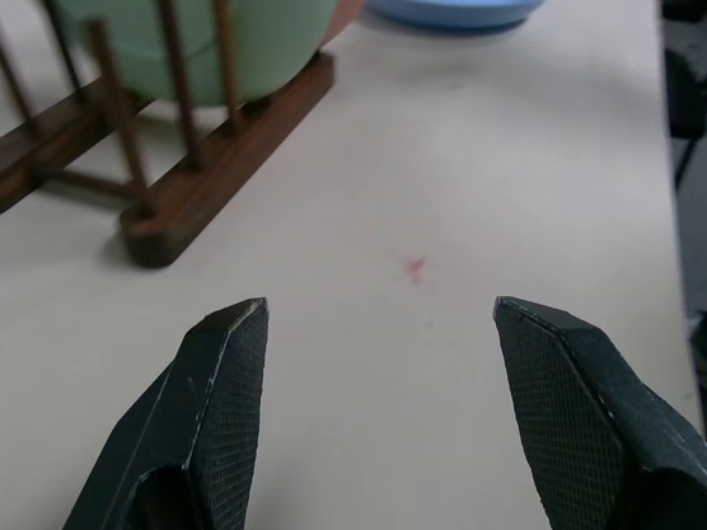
Q: depth of the spot at pixel [120, 436]
1: 8.9 centimeters
2: 6.4 centimeters
A: 2
Q: How much is the distance from the spot at pixel [416, 84] to the spot at pixel [66, 265]?
1: 15.1 centimeters
2: 8.8 centimeters
3: 25.8 centimeters
A: 3
Q: Figure out whether the spot at pixel [416, 84] or the spot at pixel [500, 29] is nearer the camera.
1: the spot at pixel [500, 29]
2: the spot at pixel [416, 84]
A: 2
Q: Estimate the camera's range to the spot at pixel [281, 15].
1: 22.6 centimeters
2: 14.2 centimeters
A: 1
Q: Report the point-to-point distance between the spot at pixel [500, 29] and the spot at pixel [281, 15].
1: 4.8 centimeters
2: 8.8 centimeters
3: 16.2 centimeters
4: 29.8 centimeters
A: 4
Q: Which of these is closer to the viewer: the spot at pixel [235, 224] or the spot at pixel [459, 76]?
1: the spot at pixel [235, 224]
2: the spot at pixel [459, 76]
A: 1
Q: depth from camera for the spot at pixel [66, 265]
1: 12.7 centimeters
2: 21.0 centimeters
3: 7.7 centimeters
A: 2
